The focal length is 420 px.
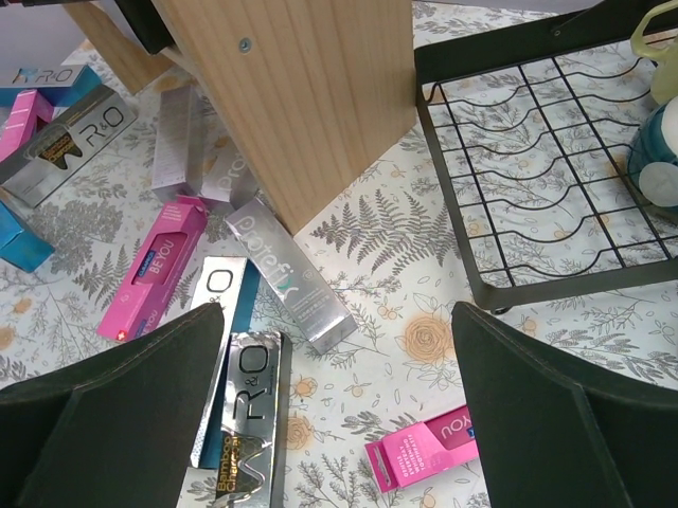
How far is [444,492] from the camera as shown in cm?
31.5

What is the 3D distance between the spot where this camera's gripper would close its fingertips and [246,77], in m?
0.214

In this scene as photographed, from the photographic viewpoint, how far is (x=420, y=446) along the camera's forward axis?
304 millimetres

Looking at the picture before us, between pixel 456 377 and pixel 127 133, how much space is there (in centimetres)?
53.7

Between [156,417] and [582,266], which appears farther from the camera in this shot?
[582,266]

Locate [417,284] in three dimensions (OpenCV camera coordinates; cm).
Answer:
(7.5, 2.4, 39.7)

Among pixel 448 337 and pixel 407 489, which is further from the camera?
pixel 448 337

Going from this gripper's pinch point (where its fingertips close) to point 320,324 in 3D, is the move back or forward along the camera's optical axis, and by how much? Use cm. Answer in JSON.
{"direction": "forward", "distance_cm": 20.6}

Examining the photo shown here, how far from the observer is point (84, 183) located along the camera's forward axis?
0.552 metres

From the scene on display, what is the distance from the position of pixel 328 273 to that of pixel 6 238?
37.0 cm

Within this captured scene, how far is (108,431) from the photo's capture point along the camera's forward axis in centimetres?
7.7

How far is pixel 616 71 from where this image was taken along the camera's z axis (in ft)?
1.458

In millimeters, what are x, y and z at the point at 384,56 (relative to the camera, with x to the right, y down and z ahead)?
(41, -184, 377)

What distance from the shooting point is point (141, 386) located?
0.089 metres

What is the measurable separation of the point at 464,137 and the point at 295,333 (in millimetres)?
283

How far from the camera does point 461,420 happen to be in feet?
1.033

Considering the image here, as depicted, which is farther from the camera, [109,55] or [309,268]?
[109,55]

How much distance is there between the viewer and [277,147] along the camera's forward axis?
0.353 m

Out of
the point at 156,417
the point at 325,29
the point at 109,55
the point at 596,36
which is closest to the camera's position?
the point at 156,417

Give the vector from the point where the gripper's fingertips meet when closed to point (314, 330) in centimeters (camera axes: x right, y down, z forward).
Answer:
(-2.0, 4.2, 20.5)

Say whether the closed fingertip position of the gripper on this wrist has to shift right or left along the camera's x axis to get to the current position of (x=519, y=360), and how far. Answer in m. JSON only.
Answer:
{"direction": "right", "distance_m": 0.042}

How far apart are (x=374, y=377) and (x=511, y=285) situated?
0.492 ft

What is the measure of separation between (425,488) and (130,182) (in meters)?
0.487

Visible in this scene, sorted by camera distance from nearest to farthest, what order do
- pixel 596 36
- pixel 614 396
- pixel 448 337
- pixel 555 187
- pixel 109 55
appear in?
pixel 614 396
pixel 448 337
pixel 555 187
pixel 596 36
pixel 109 55

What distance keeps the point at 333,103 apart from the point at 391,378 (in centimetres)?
24.7

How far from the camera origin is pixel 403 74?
16.29 inches

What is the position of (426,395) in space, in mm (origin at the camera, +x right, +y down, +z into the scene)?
(73, 115, 350)
